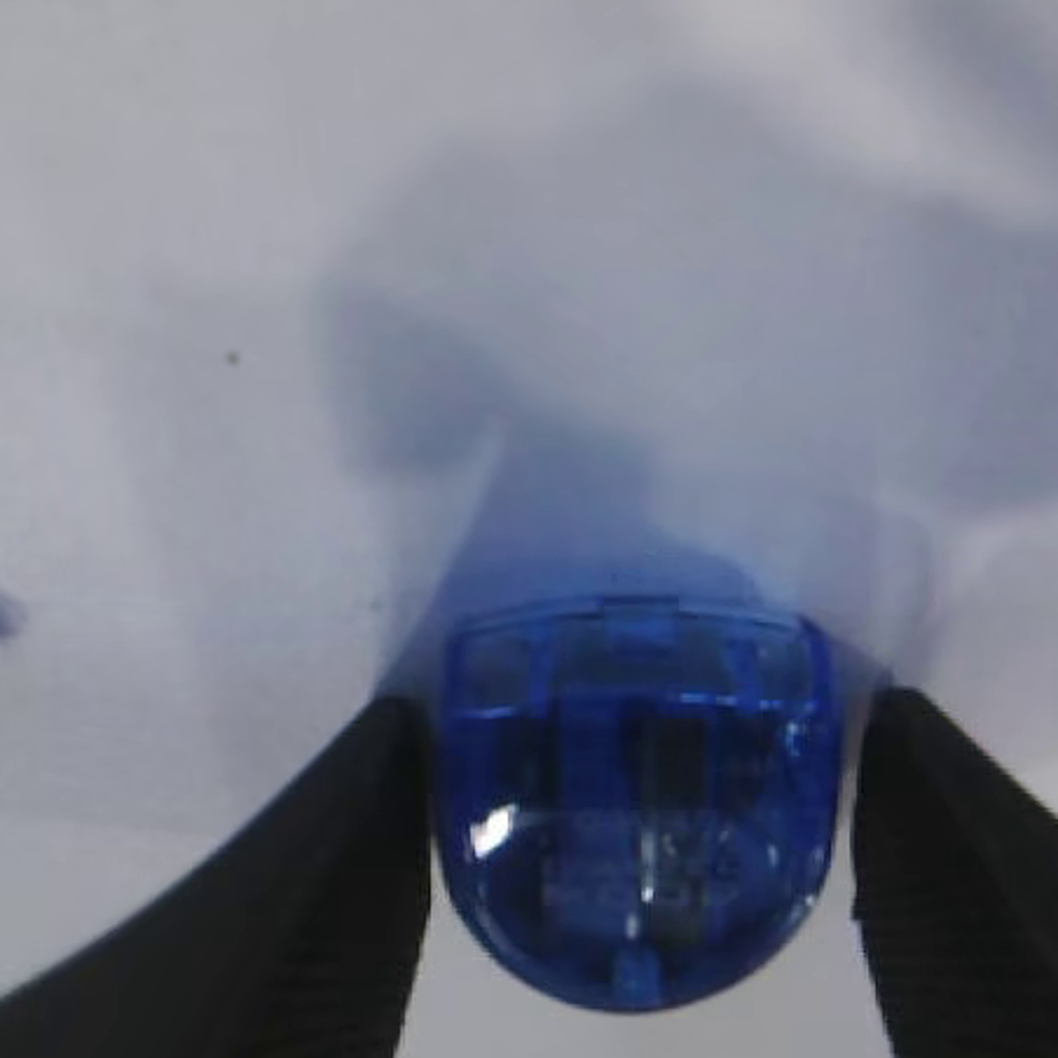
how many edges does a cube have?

A cube has 12 edges.

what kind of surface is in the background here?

It's a plain, pale whitish-grey surface with soft shadows on it.

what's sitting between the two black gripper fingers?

A rounded, see-through blue plastic object is between them.

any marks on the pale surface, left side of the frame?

Yes, there's a small dark speck and a purplish smudge at the left edge.

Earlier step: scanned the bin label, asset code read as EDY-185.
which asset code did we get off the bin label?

EDY-185

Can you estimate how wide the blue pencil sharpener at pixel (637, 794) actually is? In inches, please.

1.4

